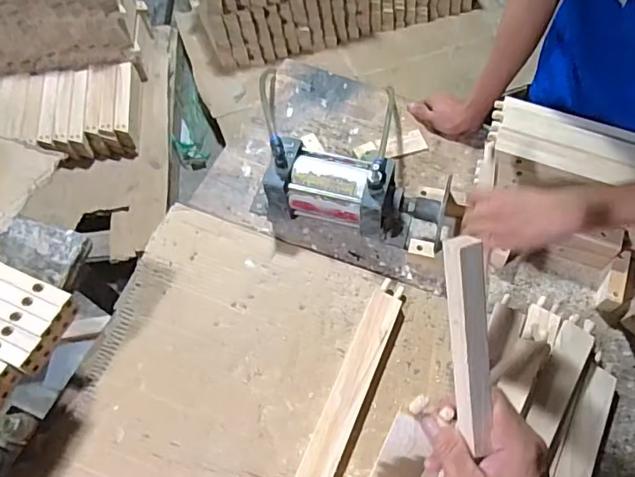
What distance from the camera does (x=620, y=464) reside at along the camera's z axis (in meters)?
0.630

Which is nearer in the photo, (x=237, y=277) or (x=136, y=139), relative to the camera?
(x=237, y=277)

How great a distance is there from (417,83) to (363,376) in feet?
4.785

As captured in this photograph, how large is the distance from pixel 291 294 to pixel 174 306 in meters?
0.175

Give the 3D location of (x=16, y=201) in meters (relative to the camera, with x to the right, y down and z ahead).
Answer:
(-0.436, -0.051, 0.805)

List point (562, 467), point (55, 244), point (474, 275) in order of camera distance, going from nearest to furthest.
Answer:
point (474, 275) < point (562, 467) < point (55, 244)

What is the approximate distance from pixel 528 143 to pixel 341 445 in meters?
0.509

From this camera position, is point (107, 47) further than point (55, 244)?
Yes

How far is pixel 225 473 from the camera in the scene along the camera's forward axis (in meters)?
0.668

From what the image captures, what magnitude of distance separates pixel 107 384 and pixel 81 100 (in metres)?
1.279

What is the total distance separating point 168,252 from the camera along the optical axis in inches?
32.71

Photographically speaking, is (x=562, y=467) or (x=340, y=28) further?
(x=340, y=28)

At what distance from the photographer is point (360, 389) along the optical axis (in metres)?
0.687

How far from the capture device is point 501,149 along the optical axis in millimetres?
755

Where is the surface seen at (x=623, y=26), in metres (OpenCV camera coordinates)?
(0.421, -0.291, 0.687)

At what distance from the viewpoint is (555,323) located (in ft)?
2.310

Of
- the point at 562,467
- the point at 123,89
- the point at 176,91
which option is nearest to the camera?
the point at 562,467

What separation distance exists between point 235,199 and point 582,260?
0.582 meters

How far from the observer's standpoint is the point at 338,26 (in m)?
1.965

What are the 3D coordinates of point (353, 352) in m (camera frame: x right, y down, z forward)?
(0.052, 0.161, 0.711)

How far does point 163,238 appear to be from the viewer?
0.843 meters

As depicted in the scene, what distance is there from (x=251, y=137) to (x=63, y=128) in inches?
39.95

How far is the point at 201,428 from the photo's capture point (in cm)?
69.8
